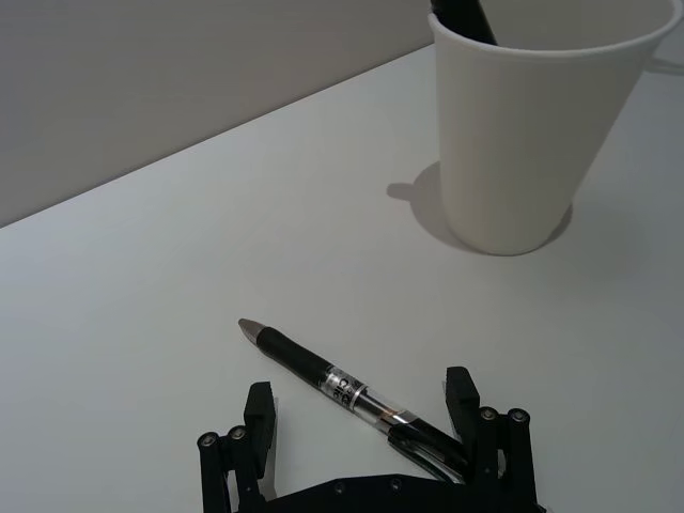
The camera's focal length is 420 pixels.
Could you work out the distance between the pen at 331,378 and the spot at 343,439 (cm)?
2.4 centimetres.
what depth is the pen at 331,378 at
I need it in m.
0.173 metres.
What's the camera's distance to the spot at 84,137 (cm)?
27.6 centimetres.
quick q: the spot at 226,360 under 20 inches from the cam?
Yes.
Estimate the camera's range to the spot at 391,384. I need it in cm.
18.3 centimetres.
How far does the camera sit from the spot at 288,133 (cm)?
32.3 centimetres.
